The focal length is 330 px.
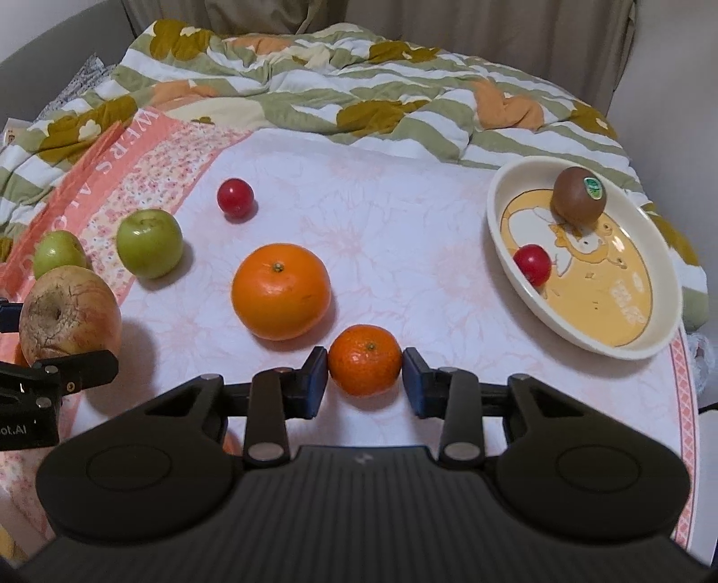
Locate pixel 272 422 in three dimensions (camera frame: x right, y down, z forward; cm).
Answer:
(-2.0, 3.4, 6.9)

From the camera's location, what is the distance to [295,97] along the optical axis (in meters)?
0.696

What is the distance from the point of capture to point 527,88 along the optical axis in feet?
2.768

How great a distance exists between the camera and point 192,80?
714 mm

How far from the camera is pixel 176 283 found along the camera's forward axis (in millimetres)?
219

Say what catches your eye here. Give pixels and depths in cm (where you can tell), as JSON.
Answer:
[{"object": "cherry tomato", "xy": [532, 264], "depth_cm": 20.1}, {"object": "cream plate", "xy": [655, 345]}, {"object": "small mandarin", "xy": [365, 360], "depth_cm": 13.4}, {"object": "rumpled green-striped quilt", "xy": [359, 85], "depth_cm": 76.0}, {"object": "kiwi", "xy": [579, 201], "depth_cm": 23.3}]

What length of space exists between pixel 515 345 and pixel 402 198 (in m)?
0.146

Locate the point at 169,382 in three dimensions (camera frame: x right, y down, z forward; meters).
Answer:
(-0.122, 0.068, 0.179)

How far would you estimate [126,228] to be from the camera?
19.0cm

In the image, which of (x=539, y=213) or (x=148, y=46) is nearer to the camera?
(x=539, y=213)

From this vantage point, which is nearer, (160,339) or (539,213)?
(160,339)

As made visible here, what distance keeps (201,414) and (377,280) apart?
0.167 metres

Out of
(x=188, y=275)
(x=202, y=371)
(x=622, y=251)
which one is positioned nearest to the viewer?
(x=202, y=371)

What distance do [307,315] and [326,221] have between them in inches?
3.85

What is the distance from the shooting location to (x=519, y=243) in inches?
9.53

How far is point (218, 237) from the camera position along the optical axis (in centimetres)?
24.5

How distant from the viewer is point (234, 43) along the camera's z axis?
794mm
